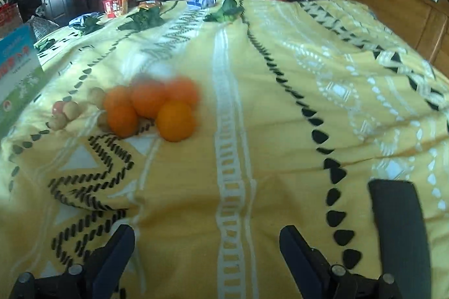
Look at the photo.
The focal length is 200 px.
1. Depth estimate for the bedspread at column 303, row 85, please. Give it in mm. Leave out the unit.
228
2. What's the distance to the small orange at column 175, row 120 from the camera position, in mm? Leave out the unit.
172
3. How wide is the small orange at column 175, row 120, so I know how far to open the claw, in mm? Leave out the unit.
35
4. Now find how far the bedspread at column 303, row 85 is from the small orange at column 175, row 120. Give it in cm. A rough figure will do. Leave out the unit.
19
